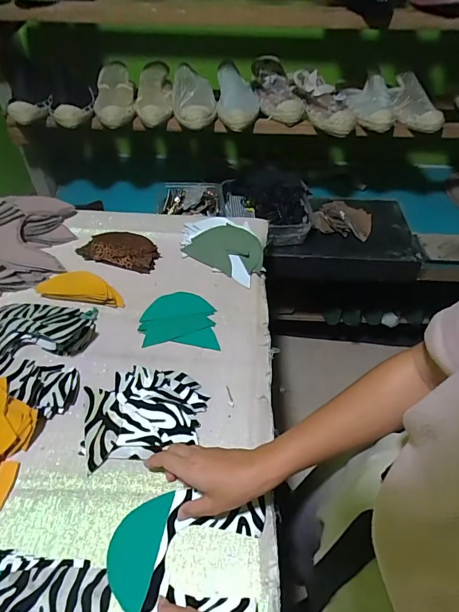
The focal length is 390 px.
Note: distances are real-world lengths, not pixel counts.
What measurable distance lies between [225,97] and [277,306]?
64.1 cm

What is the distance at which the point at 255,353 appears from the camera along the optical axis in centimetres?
60.2

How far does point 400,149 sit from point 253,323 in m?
0.874

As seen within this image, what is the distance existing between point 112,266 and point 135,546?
43.0cm

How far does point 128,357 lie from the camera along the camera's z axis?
585 millimetres

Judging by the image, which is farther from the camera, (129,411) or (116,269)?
(116,269)

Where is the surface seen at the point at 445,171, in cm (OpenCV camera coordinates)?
(67.7, -42.0, 122.9)

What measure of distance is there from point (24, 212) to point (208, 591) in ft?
2.095

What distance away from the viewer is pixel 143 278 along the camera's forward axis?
67.9cm

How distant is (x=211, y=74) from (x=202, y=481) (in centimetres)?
99.7

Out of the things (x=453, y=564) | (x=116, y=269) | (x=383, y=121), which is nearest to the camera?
(x=453, y=564)

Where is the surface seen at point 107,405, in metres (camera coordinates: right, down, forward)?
(-0.160, 0.130, 0.519)

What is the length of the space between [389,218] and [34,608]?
99.8 cm

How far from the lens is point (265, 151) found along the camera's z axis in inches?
44.02

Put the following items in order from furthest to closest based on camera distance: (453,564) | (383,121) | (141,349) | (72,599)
(383,121)
(141,349)
(72,599)
(453,564)

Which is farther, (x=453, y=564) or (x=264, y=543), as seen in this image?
(x=264, y=543)

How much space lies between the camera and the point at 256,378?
1.875 ft

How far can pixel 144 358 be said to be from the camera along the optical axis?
1.928 ft

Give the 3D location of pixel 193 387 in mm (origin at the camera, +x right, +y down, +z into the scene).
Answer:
(-50, 112, 549)

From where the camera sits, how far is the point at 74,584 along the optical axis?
409 mm

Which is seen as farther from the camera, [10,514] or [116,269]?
[116,269]

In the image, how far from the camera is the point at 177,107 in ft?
2.522

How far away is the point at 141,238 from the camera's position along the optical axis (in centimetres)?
72.3
